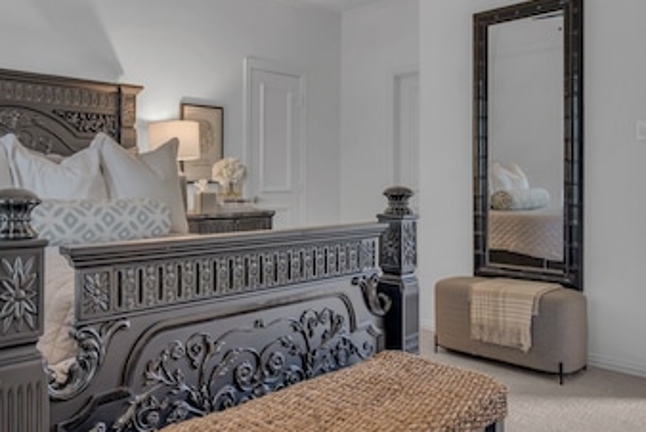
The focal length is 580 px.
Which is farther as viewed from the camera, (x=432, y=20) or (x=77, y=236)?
(x=432, y=20)

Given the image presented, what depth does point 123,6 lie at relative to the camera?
3.74 meters

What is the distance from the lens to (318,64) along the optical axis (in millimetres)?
5305

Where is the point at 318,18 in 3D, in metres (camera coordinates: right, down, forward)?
(-0.06, -1.83, 5.30)

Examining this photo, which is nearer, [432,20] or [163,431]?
[163,431]

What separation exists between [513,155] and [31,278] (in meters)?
3.21

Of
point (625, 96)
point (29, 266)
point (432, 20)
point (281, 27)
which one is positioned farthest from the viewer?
point (281, 27)

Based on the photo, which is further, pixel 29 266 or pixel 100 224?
pixel 100 224

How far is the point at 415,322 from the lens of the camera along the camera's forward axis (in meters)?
2.23

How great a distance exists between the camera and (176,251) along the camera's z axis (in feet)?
4.79

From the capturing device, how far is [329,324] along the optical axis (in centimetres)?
199

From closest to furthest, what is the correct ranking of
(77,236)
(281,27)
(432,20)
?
1. (77,236)
2. (432,20)
3. (281,27)

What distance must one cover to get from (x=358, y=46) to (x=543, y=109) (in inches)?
87.4

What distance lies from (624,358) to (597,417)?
812 millimetres

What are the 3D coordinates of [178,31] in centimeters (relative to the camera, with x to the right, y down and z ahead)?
(-108, -137, 412)

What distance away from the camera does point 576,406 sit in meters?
2.93

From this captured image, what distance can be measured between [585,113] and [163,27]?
2.79 meters

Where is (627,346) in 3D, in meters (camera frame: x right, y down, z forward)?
(1.63, 0.70, 3.47)

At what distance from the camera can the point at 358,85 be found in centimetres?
543

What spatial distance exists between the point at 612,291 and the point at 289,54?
9.98 feet

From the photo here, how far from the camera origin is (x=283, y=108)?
5.00m

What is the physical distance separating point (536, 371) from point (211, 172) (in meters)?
2.47

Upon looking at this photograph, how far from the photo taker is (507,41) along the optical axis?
377 cm
